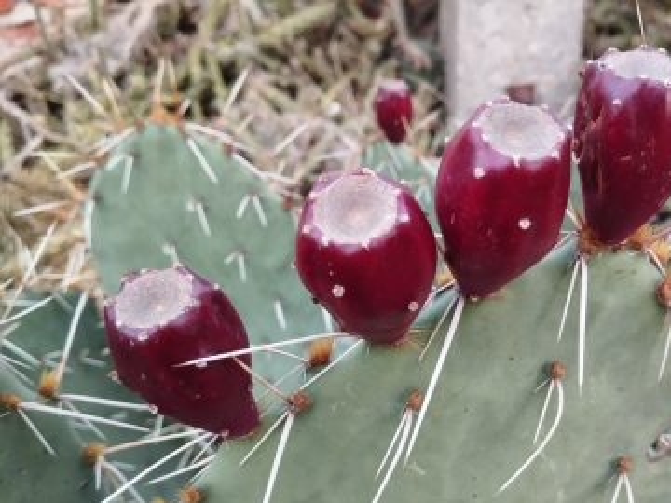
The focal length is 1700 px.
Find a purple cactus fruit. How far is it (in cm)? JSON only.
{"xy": [502, 194], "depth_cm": 43.6}
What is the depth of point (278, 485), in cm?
51.0
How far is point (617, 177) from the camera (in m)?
0.46
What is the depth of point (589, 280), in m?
0.50
